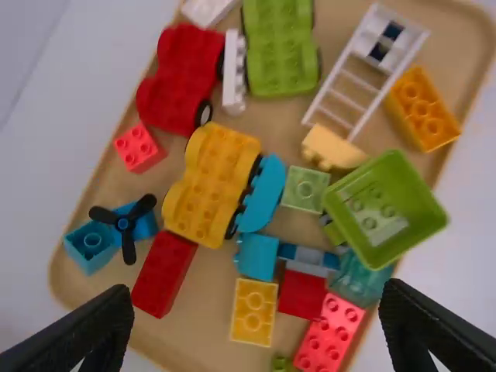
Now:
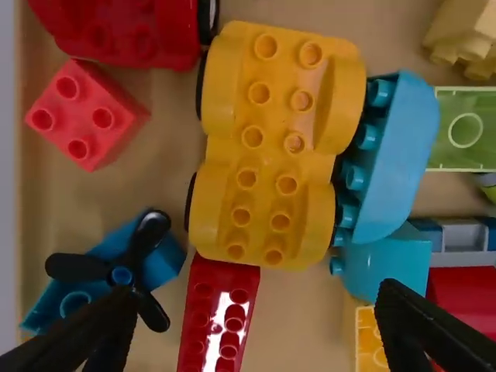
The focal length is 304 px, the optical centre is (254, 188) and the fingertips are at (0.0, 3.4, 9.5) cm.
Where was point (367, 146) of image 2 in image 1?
[253, 185]
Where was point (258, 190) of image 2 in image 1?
[202, 196]
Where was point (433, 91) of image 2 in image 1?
[289, 166]
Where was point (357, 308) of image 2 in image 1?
[238, 278]
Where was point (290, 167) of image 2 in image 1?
[219, 188]
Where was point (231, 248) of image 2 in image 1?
[180, 223]
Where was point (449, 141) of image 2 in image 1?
[298, 193]
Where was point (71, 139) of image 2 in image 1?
[128, 153]
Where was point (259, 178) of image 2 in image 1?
[203, 190]
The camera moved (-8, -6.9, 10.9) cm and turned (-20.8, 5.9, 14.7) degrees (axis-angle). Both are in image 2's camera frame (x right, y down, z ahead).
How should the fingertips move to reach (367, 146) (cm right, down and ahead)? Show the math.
Match in image 1: (253, 185)
Lens distortion: small
Without the rotation = (253, 185) rotated by (20.8, -5.9, -14.7) degrees = (205, 75)
Parallax in x = 205 - 367 = -162 px
Pixels from centre = 205 - 254 = -49 px
Depth = (focal length * move right - pixels from centre * move ahead) / parallax = (304 * (-8) - (-49) * 10.9) / (-162) = (-2432 - (-534.1)) / (-162) = -1897.9 / (-162) = 11.7 cm
Right of the camera = (x - centre x) * depth / focal length = (367 - 254) * 11.7 / 304 = 4.3 cm
Down from the camera = (y - centre y) * depth / focal length = (146 - 188) * 11.7 / 304 = -1.6 cm
Offset = (right, down, depth) - fingertips = (4.3, -1.6, 11.7) - (0.0, 3.4, 9.5) = (4.3, -5.0, 2.2) cm
Between the fingers? no
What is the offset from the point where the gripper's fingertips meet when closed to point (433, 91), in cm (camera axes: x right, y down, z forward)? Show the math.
Match in image 1: (289, 166)
Lens distortion: small
Without the rotation = (289, 166) rotated by (20.8, -5.9, -14.7) degrees = (237, 43)
Parallax in x = 237 - 433 = -196 px
Pixels from centre = 237 - 254 = -17 px
Depth = (focal length * move right - pixels from centre * move ahead) / parallax = (304 * (-8) - (-17) * 10.9) / (-196) = (-2432 - (-185.3)) / (-196) = -2246.7 / (-196) = 11.5 cm
Right of the camera = (x - centre x) * depth / focal length = (433 - 254) * 11.5 / 304 = 6.8 cm
Down from the camera = (y - centre y) * depth / focal length = (91 - 188) * 11.5 / 304 = -3.7 cm
Offset = (right, down, depth) - fingertips = (6.8, -3.7, 11.5) - (0.0, 3.4, 9.5) = (6.8, -7.1, 2.0) cm
Between the fingers? no
